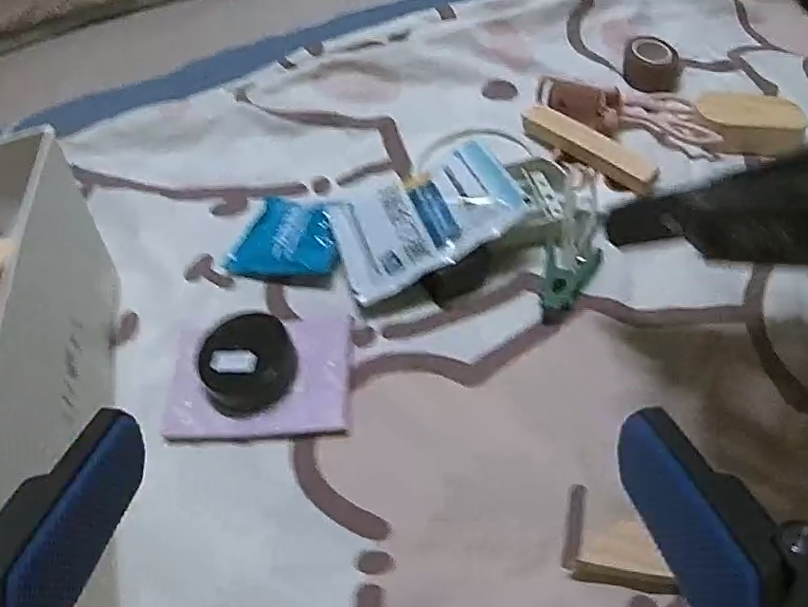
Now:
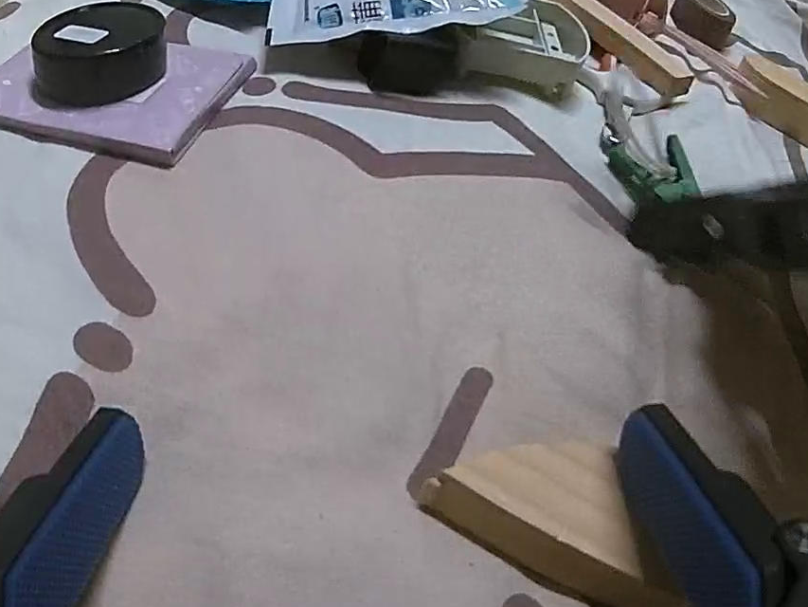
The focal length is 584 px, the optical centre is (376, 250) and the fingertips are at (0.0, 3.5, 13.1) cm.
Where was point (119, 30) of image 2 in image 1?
[259, 346]
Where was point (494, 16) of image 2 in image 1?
[507, 220]
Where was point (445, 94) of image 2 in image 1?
[488, 281]
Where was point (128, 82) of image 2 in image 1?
[283, 378]
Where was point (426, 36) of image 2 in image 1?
[466, 260]
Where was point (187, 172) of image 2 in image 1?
[359, 432]
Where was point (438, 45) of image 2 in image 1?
[475, 259]
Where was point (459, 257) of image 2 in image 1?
[545, 417]
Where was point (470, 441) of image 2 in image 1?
[586, 530]
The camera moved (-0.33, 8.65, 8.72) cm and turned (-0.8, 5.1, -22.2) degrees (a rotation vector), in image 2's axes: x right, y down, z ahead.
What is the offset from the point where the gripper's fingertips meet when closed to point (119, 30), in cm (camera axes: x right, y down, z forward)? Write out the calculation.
Same point in image 1: (259, 346)
Lens distortion: too large to triangulate
Depth ≈ 17.3 cm
Right of the camera ≈ -8.6 cm
Down from the camera ≈ -7.4 cm
From the fingertips = (right, down, depth) - fingertips = (-8.6, -7.4, 17.3) - (0.0, 3.5, 13.1) = (-8.6, -10.9, 4.2) cm
Between the fingers? no
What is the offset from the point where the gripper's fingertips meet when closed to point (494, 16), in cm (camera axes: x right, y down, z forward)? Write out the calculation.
Same point in image 1: (507, 220)
Lens distortion: too large to triangulate
Depth ≈ 19.6 cm
Right of the camera ≈ 4.3 cm
Down from the camera ≈ -8.5 cm
From the fingertips = (right, down, depth) - fingertips = (4.3, -8.5, 19.6) - (0.0, 3.5, 13.1) = (4.3, -12.0, 6.5) cm
Between the fingers? no
